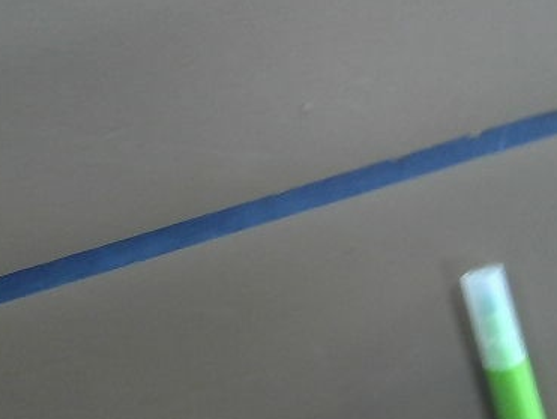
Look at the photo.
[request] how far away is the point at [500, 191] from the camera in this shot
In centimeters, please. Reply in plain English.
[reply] 27.0 cm, roughly.
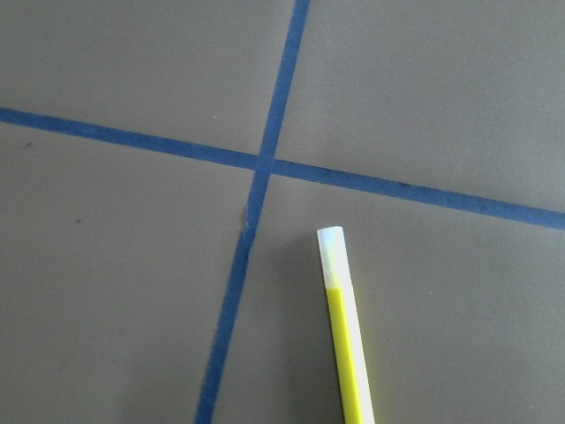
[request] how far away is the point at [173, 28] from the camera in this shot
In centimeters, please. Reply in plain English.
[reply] 27.9 cm, roughly.
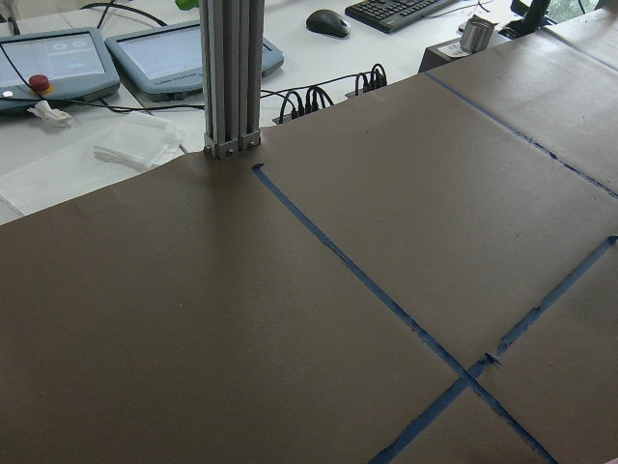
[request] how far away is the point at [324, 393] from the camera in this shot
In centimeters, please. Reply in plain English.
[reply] 38.6 cm, roughly.
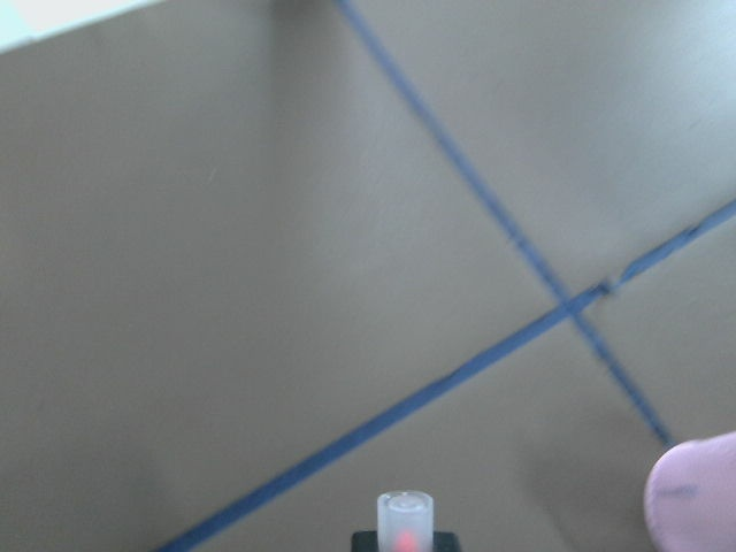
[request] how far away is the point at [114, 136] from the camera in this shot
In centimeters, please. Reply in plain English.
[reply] 34.9 cm, roughly.
